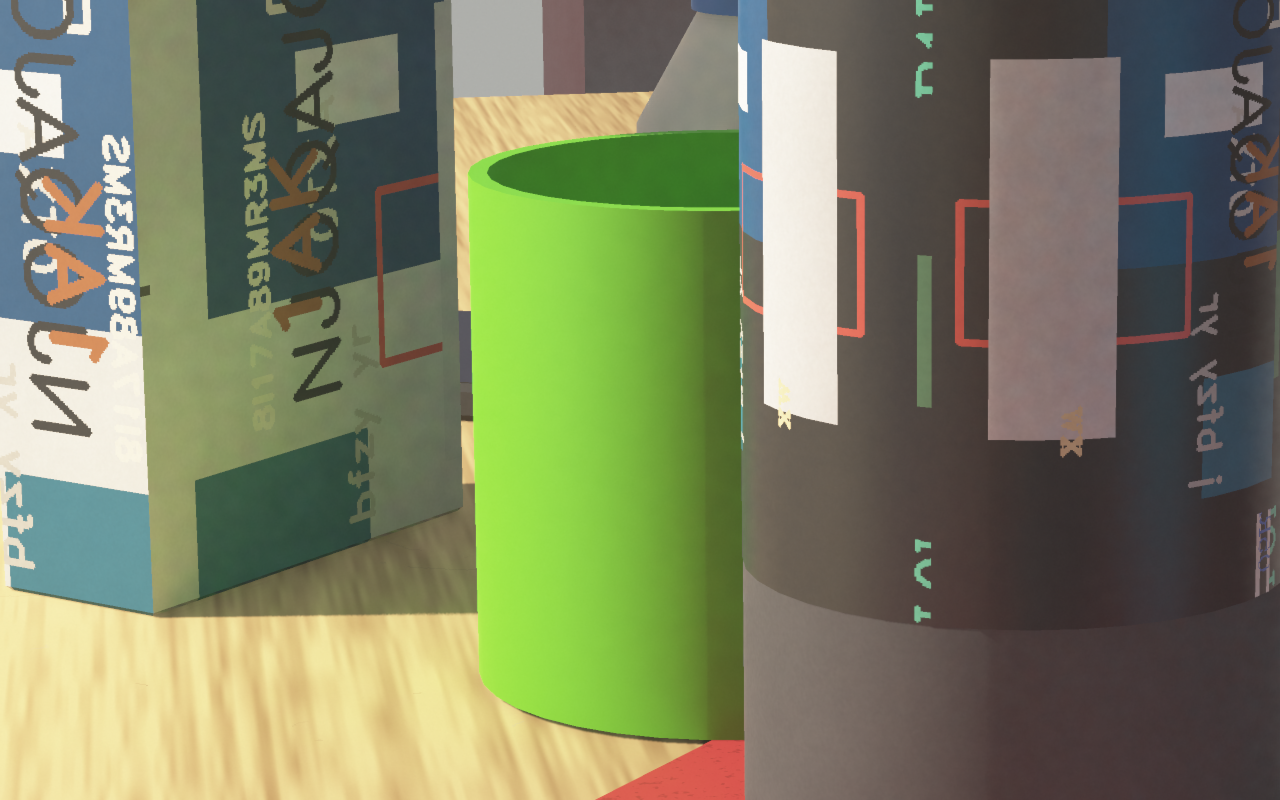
camera to the spot at pixel (1139, 29) distance pls -> It's about 0.492 meters away.
Any idea how far the spot at pixel (61, 91) is from the spot at pixel (146, 770)? -> About 0.132 meters apart.
How far back from the lens is the spot at pixel (146, 770)? -> Somewhere near 0.587 meters.
